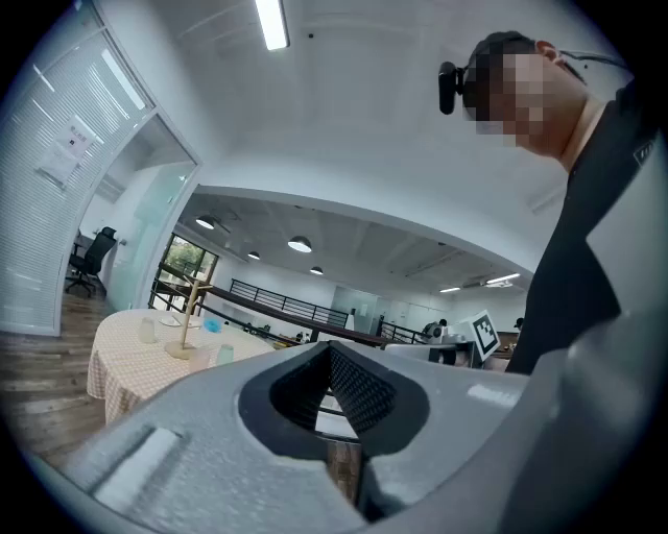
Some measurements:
> Which is farther from the spot the photo was taken from, point (194,237) or the mug tree at pixel (188,319)? Answer in a sentence.
Point (194,237) is further away.
> Which is farther from the spot the photo was taken from, point (203,318) or point (257,139)? Answer in a sentence.
Point (257,139) is further away.
> Which is farther from the spot the photo was taken from, point (328,197) or point (194,324)? Answer in a sentence.
Point (328,197) is further away.
> Please report the distance between the lens and point (241,131). I need it in feet. Answer in a sentence.
The camera is 6.4 ft from point (241,131).
> Can you measure the mug tree at pixel (188,319) to point (203,318) (feet)? Answer in a sentence.
They're about 2.1 ft apart.
> Where along the depth axis is point (292,203), counting from the camera (feet)? Tell me briefly.
Somewhere near 5.7 ft.
